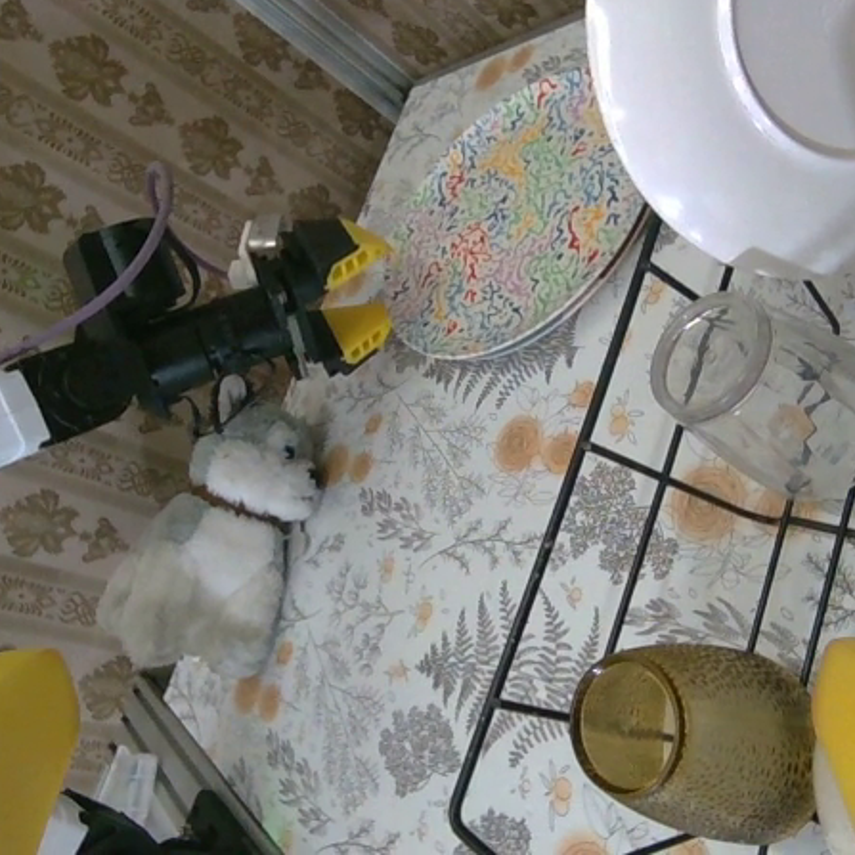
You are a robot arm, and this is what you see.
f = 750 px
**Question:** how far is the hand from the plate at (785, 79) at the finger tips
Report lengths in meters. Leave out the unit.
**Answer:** 0.272

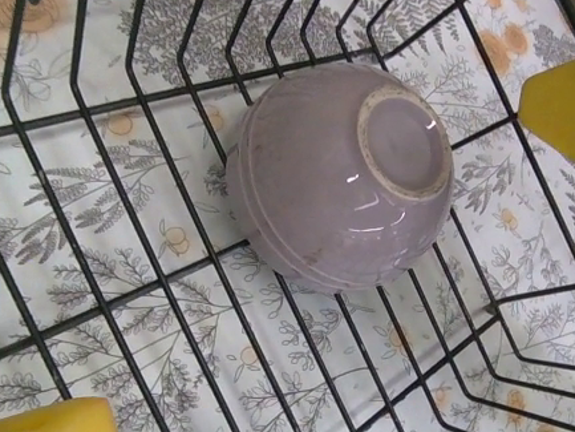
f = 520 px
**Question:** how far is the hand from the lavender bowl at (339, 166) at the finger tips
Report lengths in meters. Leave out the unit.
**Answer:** 0.129

